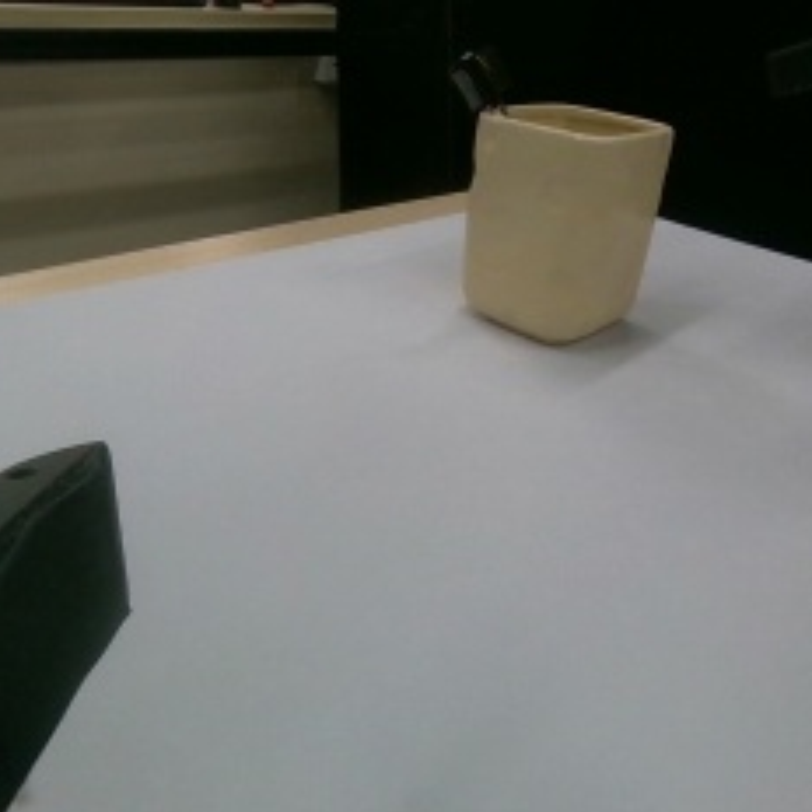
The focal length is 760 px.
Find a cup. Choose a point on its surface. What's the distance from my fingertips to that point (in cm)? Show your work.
Where the fingertips would meet: pixel (472, 464), depth ≈ 11.2 cm
Cup: pixel (568, 162), depth ≈ 35.6 cm
Forward = object depth - fingertip depth = 35.6 - 11.2 = 24.4 cm
Right of the fingertips ≈ 6.9 cm
Down from the fingertips ≈ -12.8 cm
Distance = √(forward² + right² + down²) = √(24.4² + 6.9² + (-12.8)²) = 28.4 cm
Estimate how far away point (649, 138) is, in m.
0.369
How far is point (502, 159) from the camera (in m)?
0.378
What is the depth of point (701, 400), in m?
0.366
